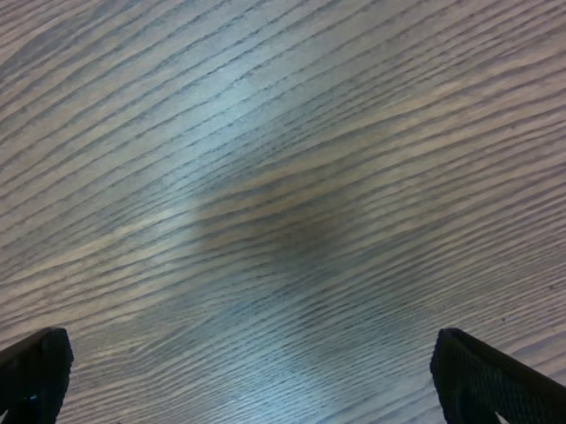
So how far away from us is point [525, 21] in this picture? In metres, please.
0.22
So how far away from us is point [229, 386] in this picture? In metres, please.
0.24
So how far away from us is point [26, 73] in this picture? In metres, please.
0.20
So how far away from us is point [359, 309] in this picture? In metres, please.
0.24
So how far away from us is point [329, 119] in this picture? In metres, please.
0.22
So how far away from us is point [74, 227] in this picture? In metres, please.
0.22
